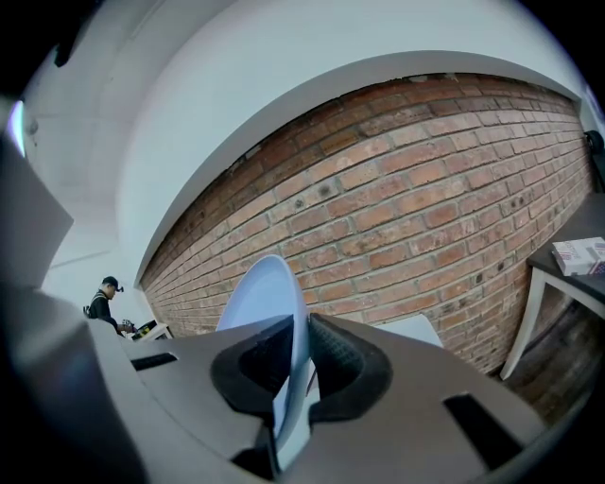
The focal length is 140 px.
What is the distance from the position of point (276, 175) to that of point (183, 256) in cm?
74.6

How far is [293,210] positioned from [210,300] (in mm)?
687

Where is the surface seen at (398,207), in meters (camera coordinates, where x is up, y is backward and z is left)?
(0.090, -0.336, -0.249)

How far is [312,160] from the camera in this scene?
1.268 ft

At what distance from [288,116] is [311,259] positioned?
0.42 metres

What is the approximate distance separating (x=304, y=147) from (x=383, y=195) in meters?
0.27

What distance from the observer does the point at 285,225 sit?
1.480 feet

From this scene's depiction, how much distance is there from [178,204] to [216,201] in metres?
0.17

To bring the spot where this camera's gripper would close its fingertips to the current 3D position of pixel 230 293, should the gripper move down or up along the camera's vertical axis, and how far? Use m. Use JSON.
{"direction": "down", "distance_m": 0.190}

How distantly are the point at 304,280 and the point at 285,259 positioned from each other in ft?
0.31

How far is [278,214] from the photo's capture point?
1.484 ft

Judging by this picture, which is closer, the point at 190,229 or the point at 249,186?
the point at 249,186

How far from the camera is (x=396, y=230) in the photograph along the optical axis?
0.35 m

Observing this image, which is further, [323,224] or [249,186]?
[249,186]

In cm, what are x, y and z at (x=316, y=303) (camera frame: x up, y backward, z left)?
(-21.4, -46.4, -3.9)

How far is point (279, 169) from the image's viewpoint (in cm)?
42.3

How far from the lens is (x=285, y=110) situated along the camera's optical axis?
0.29 meters

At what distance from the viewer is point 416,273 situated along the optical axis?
1.130 feet

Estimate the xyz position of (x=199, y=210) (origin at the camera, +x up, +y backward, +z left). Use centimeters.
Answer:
(14.6, -58.0, 49.4)

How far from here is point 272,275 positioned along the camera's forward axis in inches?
7.26

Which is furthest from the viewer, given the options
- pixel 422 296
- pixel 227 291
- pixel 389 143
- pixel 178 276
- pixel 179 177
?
pixel 178 276

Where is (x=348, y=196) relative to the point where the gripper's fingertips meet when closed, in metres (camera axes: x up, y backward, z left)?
(0.177, -0.268, -0.127)

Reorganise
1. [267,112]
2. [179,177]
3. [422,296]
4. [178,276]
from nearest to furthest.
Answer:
[267,112] < [422,296] < [179,177] < [178,276]

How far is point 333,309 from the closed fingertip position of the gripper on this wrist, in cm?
39.7

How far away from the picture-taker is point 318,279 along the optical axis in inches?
17.56

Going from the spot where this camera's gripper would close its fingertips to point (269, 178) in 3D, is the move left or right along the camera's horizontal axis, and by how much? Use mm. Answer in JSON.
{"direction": "left", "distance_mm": 107}

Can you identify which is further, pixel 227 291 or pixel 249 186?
pixel 227 291
